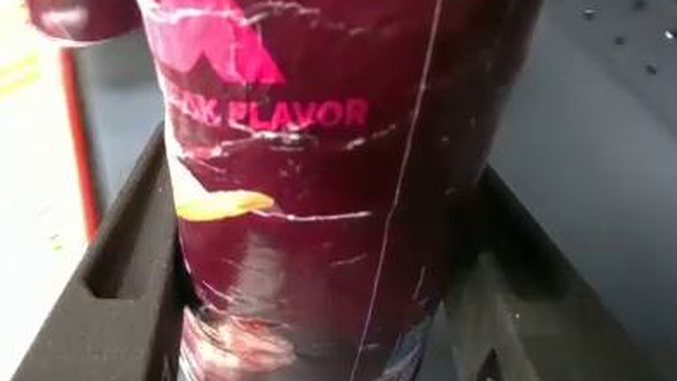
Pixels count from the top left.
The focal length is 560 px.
Question: camera to point [662, 93] distance pls
Answer: Close to 0.322 m.

Question: Compared to point [603, 158], how much farther from the lens is point [0, 352]?
Answer: By about 0.740 m.

Question: Tell me the distance from the viewpoint to point [79, 86].
Answer: About 0.311 m.

Question: Please estimate how far point [662, 93] lies from point [609, 9].
Answer: 0.055 m or so.

Question: How far away does point [571, 114] sit from the point where this was shot?
Answer: 0.333 m.

Question: Along the viewing direction, how far away is point [609, 9]?
Answer: I'd say 0.330 m.

Question: Determine whether point [119, 93] is positioned at a distance of less than 0.6 m from the camera. Yes or no?
Answer: Yes.

Question: Compute the norm of the vector from point [603, 158] to point [571, 114].
Answer: My estimate is 0.032 m.

